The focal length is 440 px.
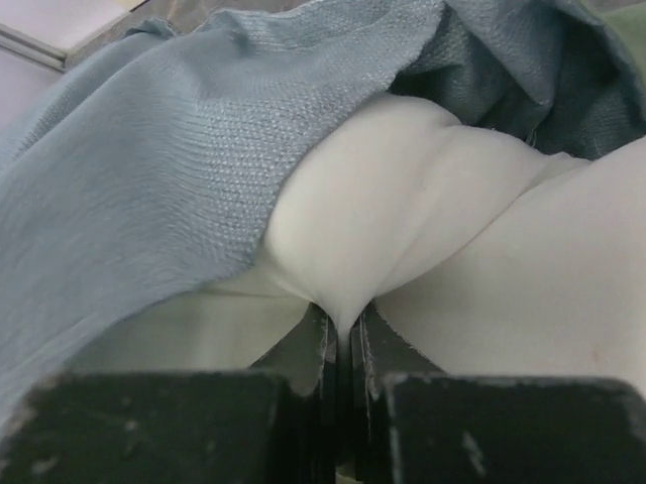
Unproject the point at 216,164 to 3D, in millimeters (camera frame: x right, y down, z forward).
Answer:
(-29, -21, 121)

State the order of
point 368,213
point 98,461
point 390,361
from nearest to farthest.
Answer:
point 98,461 < point 390,361 < point 368,213

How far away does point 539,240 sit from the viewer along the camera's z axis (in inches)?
4.63

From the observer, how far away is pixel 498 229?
12.2 cm

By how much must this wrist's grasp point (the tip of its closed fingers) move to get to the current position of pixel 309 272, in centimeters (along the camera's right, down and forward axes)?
(-1.2, -0.9, -3.6)

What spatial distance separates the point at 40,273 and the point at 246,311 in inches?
2.12

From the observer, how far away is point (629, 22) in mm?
244

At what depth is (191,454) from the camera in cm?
3.1

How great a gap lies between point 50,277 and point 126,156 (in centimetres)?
3.8

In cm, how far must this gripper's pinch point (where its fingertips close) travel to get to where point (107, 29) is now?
71.0

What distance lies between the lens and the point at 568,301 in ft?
0.373

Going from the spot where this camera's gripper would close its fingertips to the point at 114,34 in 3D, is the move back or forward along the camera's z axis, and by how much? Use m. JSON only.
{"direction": "forward", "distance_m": 0.510}

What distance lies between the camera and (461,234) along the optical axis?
0.399 feet

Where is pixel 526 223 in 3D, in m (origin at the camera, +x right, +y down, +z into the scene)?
(0.058, -0.005, 0.120)

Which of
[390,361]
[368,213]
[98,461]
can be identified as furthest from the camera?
[368,213]

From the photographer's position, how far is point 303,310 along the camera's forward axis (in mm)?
123

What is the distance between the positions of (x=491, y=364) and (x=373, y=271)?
4.3 cm

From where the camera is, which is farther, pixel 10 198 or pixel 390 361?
pixel 10 198

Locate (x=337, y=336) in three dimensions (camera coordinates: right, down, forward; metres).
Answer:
(0.004, 0.021, 0.099)

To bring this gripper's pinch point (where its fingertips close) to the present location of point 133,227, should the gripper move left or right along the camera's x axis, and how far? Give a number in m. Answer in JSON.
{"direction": "left", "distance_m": 0.060}

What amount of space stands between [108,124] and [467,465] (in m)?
0.131

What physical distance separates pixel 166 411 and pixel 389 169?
0.094m

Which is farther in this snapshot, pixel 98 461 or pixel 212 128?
pixel 212 128

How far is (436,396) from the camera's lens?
1.29 inches

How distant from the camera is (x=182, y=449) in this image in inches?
1.24

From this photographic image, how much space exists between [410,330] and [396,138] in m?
0.055

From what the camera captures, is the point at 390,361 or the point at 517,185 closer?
the point at 390,361
